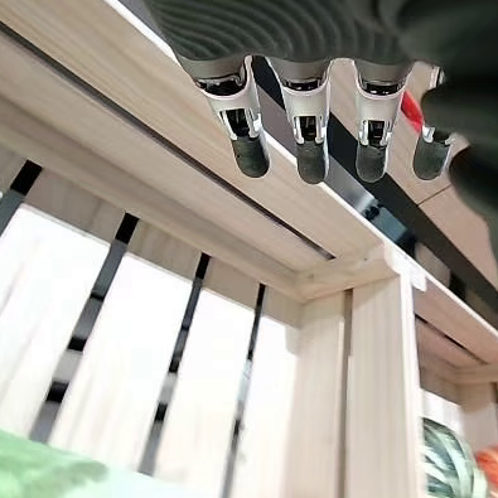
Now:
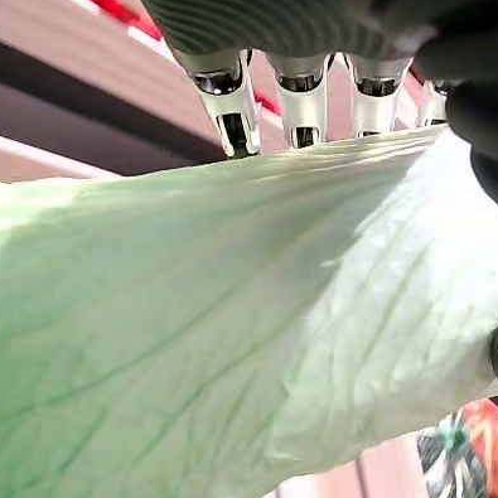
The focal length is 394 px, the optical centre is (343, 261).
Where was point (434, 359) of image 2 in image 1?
out of view
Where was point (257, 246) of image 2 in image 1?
out of view
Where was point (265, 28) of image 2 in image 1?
on the gripper
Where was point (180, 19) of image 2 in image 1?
on the gripper
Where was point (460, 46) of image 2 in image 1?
on the gripper
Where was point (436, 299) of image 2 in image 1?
out of view
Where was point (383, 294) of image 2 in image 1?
out of view
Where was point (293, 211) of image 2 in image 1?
out of view
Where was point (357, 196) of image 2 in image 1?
out of view
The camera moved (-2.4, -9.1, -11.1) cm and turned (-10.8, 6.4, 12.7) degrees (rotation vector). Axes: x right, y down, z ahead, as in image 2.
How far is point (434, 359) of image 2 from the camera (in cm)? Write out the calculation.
In image 1: out of view, so can't triangulate
Depth ~ 12.1 cm
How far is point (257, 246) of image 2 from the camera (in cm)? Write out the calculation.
In image 1: out of view, so can't triangulate
Depth ~ 11.9 cm
